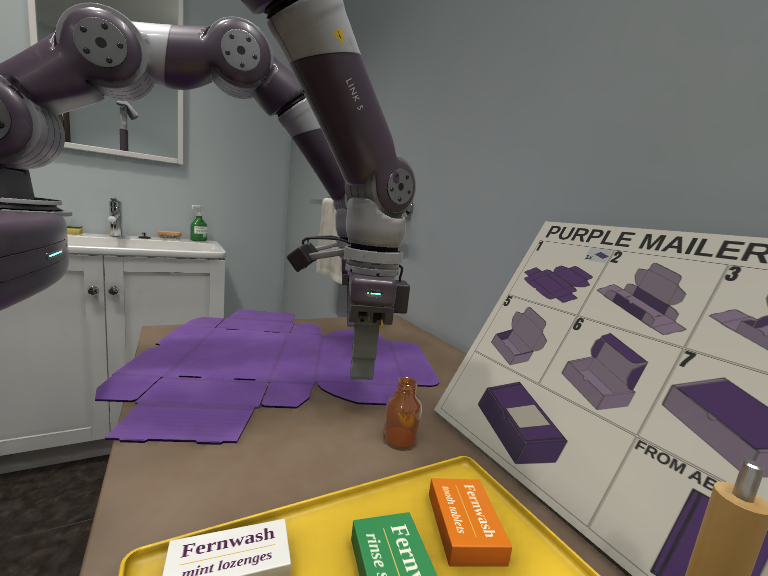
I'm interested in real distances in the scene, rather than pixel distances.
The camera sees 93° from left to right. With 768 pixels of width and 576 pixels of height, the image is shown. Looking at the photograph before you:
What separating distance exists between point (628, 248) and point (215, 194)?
1807 millimetres

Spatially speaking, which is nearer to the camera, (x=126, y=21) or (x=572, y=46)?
(x=126, y=21)

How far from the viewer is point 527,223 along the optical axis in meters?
0.62

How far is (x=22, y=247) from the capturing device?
348 mm

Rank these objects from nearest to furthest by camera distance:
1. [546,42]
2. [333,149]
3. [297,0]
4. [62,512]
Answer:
1. [297,0]
2. [333,149]
3. [546,42]
4. [62,512]

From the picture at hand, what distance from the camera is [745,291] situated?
0.31 m

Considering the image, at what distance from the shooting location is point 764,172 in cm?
37.2

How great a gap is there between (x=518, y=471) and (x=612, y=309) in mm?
193

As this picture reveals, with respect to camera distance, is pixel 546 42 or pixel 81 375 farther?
pixel 81 375

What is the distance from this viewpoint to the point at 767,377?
0.28 m

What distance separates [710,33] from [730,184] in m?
0.17

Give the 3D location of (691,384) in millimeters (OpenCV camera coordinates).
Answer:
(257, 80, 306)

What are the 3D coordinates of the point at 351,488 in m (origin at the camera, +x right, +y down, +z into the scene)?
(-0.029, 0.176, 0.322)

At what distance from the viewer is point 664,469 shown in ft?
0.95

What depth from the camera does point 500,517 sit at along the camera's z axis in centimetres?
31.8

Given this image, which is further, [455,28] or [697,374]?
[455,28]

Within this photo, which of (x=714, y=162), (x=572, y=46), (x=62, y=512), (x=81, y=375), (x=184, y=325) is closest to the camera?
(x=714, y=162)

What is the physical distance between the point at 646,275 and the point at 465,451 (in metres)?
0.27

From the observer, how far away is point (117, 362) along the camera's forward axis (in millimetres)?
1368

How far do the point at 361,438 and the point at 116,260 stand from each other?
51.38 inches

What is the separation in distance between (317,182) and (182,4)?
94.4cm

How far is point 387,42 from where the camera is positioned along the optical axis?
1.03 metres

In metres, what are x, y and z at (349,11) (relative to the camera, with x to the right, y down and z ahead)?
(-0.119, -0.951, 1.259)
